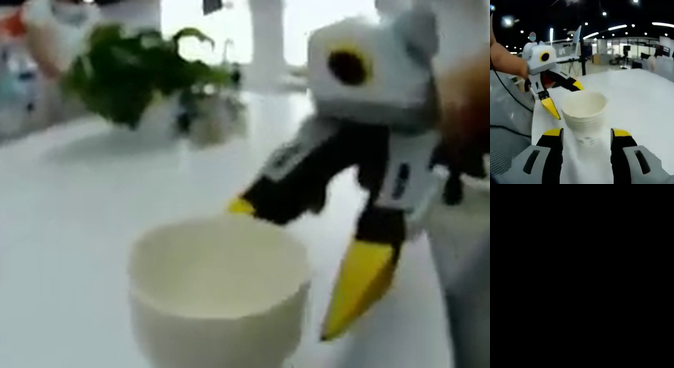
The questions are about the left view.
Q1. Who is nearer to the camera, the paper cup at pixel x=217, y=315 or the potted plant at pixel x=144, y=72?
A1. paper cup

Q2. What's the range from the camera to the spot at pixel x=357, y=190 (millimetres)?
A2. 533

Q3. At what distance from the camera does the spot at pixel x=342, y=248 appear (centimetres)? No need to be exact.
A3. 37

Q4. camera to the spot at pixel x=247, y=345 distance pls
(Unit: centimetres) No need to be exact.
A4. 12

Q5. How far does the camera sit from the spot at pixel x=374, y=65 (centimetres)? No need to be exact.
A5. 18

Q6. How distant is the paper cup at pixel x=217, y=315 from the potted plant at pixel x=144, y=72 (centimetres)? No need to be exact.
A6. 67

